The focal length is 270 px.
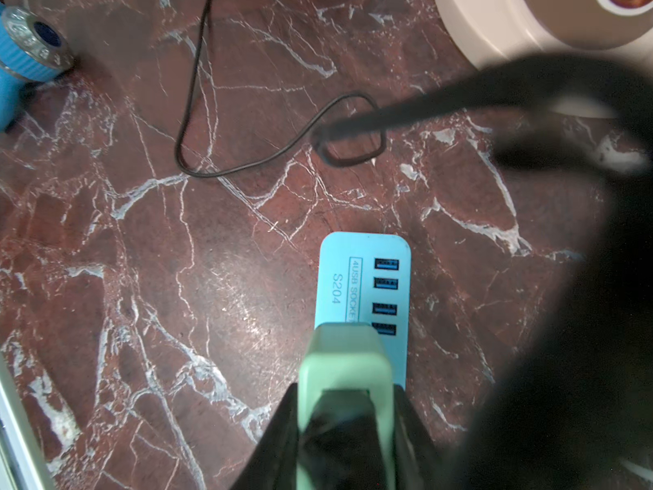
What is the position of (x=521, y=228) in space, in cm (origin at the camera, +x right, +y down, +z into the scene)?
(12.0, -0.9, 16.0)

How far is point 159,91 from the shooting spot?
217 mm

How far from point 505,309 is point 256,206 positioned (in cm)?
17.1

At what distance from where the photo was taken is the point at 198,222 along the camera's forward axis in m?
0.201

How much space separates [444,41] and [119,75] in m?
0.246

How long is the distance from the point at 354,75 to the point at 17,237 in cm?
28.0

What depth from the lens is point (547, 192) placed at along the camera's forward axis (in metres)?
0.159

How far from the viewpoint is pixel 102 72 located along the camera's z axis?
0.229m

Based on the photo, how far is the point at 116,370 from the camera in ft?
0.663

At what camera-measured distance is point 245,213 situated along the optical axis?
0.640 feet

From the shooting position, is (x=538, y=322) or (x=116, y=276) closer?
(x=538, y=322)

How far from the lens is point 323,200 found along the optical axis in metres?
0.185

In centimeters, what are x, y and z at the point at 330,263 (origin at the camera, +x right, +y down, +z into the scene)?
(0.2, 0.9, 15.0)

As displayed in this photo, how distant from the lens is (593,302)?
0.491 ft

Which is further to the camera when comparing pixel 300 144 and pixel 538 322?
pixel 300 144

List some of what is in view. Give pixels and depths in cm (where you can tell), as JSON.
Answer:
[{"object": "mint-green plug", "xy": [345, 361], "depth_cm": 7.3}, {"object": "light-blue power strip", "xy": [361, 280], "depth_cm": 14.6}, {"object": "blue plastic tap", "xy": [14, 63]}]

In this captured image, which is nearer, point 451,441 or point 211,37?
point 451,441

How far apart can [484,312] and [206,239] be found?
187 mm
